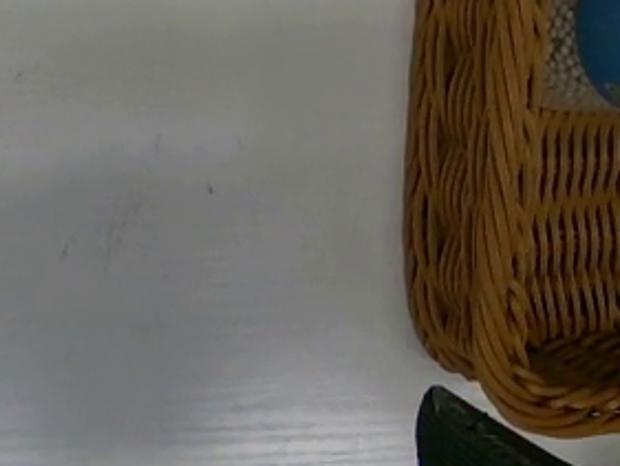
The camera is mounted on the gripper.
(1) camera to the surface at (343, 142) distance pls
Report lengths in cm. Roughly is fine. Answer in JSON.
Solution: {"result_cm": 30}
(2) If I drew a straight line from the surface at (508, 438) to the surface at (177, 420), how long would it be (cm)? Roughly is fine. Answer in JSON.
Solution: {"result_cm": 19}
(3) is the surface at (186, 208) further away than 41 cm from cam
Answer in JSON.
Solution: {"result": false}
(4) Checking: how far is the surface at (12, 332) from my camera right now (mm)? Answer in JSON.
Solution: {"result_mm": 259}
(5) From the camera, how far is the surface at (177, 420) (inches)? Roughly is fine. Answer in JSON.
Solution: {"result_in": 11}
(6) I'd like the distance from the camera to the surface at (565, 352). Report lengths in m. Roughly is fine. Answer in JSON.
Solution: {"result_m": 0.33}
